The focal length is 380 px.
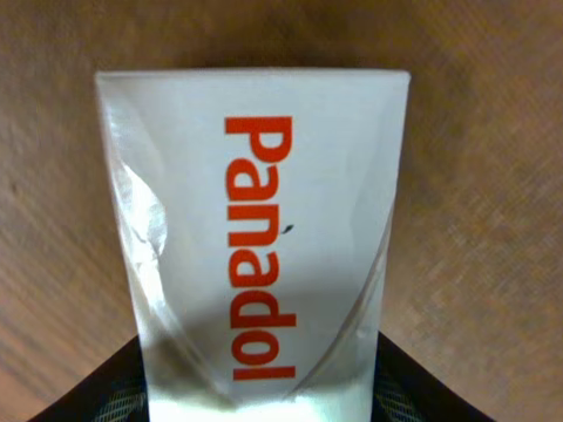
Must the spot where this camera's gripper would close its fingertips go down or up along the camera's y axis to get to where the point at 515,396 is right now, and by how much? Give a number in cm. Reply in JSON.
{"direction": "down", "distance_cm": 2.6}

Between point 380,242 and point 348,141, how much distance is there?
0.062ft

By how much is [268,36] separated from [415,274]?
0.07 meters

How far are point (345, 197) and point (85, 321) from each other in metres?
0.08

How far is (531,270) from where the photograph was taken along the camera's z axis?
0.373 ft

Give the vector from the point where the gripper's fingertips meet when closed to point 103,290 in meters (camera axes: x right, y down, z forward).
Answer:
(-0.041, -0.013, 0.003)

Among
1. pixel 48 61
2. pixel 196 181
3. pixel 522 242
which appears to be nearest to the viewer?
pixel 196 181

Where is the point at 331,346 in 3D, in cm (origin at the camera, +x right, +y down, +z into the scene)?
(0.9, 2.5, 7.1)

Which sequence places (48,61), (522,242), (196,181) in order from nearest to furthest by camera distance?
1. (196,181)
2. (48,61)
3. (522,242)

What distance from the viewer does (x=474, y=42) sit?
0.313ft

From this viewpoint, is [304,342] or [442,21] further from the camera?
[442,21]

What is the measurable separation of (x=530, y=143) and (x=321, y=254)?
75mm

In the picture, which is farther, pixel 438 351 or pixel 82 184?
pixel 438 351

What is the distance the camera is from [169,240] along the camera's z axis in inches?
2.45

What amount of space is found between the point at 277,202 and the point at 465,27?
0.07 m

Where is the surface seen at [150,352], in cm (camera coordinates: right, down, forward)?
(-2.4, 2.6, 6.8)

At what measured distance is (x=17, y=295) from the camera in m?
0.10

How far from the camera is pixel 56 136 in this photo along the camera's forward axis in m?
0.09

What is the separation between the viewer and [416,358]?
11.6 centimetres

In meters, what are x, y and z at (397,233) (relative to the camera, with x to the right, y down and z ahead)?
(0.031, 0.006, 0.105)

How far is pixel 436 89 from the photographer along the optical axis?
97 millimetres

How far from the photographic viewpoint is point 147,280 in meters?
0.06

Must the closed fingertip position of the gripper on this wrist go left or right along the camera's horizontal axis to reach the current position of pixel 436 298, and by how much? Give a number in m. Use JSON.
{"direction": "right", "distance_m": 0.050}

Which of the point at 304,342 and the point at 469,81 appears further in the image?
the point at 469,81

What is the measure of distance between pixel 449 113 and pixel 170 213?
0.08 meters

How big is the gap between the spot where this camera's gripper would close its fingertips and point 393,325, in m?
0.04

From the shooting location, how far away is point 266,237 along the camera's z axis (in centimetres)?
6.4
